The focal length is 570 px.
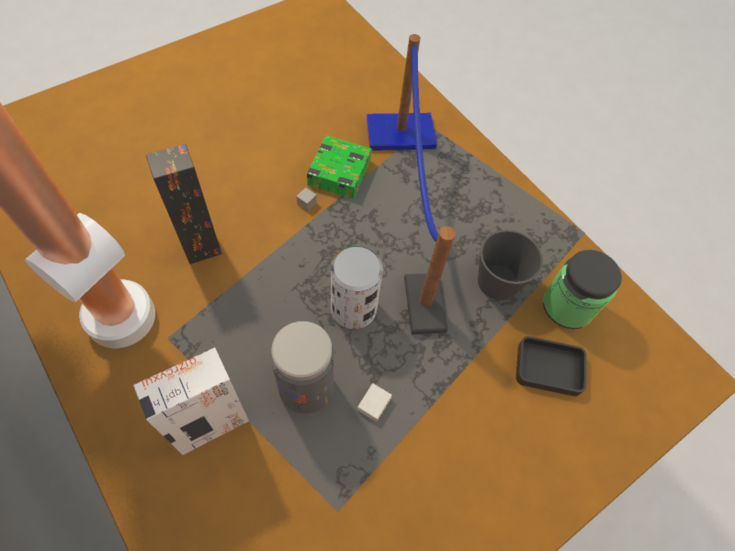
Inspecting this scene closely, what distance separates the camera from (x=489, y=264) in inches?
33.99

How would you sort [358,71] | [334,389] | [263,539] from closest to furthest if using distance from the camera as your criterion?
[263,539] → [334,389] → [358,71]

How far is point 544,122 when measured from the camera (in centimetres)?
187.0

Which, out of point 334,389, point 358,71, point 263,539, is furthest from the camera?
point 358,71

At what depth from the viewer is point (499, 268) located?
86.5 cm

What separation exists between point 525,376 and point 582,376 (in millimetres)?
77

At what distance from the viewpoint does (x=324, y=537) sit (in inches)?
26.55

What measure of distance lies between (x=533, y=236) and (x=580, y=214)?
2.883ft

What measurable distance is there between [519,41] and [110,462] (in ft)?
6.349

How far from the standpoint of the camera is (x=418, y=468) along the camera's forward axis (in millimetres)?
719

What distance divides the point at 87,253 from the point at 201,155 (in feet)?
1.200

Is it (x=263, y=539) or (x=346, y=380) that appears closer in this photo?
(x=263, y=539)

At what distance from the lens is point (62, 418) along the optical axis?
1067 millimetres

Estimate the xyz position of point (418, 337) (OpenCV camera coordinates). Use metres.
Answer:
(0.072, 0.087, 0.807)

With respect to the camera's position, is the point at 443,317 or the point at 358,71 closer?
the point at 443,317

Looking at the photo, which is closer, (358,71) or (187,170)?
(187,170)

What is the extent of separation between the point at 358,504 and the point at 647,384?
0.428 m

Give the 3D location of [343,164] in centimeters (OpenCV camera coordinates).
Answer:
(-3.9, -17.7, 91.4)

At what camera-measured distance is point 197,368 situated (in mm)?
599

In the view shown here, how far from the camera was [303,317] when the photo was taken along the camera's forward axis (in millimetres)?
813

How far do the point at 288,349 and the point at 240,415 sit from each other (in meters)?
0.128

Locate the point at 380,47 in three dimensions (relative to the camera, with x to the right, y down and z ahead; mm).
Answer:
(26, -440, 1104)

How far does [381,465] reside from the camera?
719 millimetres
